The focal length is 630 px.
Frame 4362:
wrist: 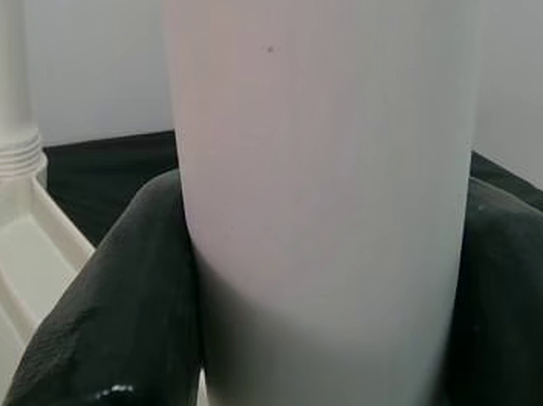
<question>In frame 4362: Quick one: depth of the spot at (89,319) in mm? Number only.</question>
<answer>61</answer>
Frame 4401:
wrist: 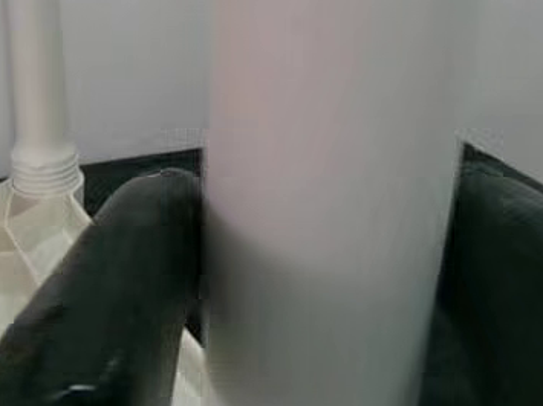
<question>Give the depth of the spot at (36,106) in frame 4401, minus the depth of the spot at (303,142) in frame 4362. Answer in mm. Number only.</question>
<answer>402</answer>
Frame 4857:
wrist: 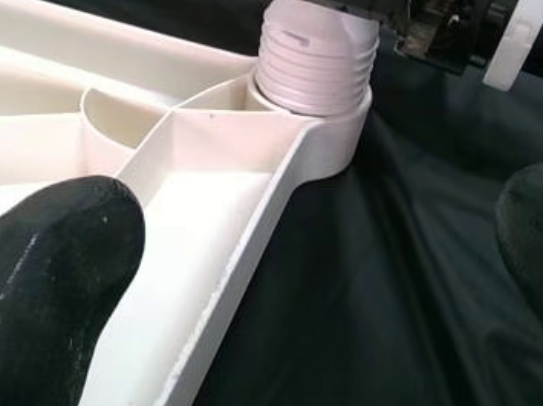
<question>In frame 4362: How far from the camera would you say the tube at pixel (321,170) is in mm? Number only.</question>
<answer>61</answer>
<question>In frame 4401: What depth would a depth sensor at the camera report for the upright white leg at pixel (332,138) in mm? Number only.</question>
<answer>71</answer>
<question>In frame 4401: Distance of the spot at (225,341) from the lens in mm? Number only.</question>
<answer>90</answer>
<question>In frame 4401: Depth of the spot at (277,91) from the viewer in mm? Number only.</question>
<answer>72</answer>
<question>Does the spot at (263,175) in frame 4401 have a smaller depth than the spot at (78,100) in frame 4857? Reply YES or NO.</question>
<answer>YES</answer>
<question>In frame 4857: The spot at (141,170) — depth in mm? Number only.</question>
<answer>223</answer>
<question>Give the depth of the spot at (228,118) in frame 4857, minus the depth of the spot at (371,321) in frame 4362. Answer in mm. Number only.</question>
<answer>176</answer>
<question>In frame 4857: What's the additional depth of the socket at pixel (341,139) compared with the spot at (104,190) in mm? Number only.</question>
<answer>171</answer>
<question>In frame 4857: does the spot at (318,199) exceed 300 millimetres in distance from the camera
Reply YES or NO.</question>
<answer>NO</answer>
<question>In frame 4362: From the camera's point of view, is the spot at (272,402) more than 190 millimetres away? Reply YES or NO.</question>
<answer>NO</answer>
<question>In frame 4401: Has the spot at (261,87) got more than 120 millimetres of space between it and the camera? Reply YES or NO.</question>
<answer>NO</answer>
